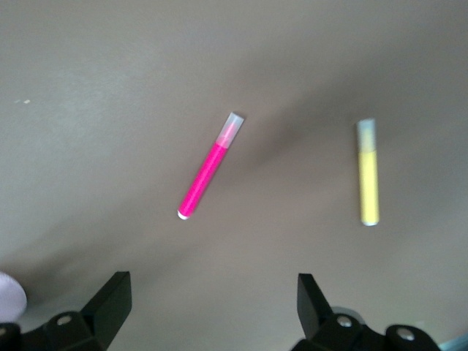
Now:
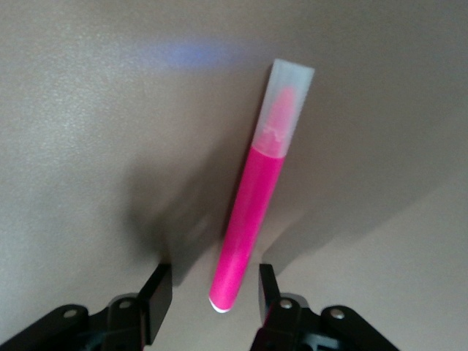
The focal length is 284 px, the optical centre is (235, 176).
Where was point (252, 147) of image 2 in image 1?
[216, 141]
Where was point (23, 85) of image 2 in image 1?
[139, 94]
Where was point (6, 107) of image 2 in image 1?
[129, 99]
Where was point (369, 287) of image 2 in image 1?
[258, 231]
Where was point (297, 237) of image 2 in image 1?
[227, 190]
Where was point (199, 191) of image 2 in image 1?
[190, 154]
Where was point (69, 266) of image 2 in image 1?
[119, 174]
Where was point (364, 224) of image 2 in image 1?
[258, 192]
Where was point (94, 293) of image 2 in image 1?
[124, 193]
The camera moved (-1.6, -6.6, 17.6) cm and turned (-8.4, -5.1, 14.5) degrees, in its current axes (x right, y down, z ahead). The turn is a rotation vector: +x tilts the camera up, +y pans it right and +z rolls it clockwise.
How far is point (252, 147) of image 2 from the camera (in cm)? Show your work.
Match in image 1: (216, 141)
Lens distortion: small
Without the rotation = (216, 141) rotated by (8.4, 5.1, -14.5) degrees = (227, 101)
Disparity in y = 101 - 147 = -46 px
Pixels from centre = 101 - 176 = -75 px
Depth = (focal length * move down - pixels from centre * move ahead) / disparity = (284 * (-6.6) - (-75) * 17.6) / (-46) = (-1874.4 - (-1320)) / (-46) = -554.4 / (-46) = 12.1 cm
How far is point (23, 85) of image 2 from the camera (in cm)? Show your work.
Match in image 1: (139, 94)
Lens distortion: small
Without the rotation = (139, 94) rotated by (8.4, 5.1, -14.5) degrees = (139, 75)
Disparity in x = 139 - 23 = 116 px
Pixels from centre = 139 - 235 = -96 px
Depth = (focal length * move right - pixels from centre * move ahead) / disparity = (284 * (-1.6) - (-96) * 17.6) / 116 = (-454.4 - (-1689.6)) / 116 = 1235.2 / 116 = 10.6 cm
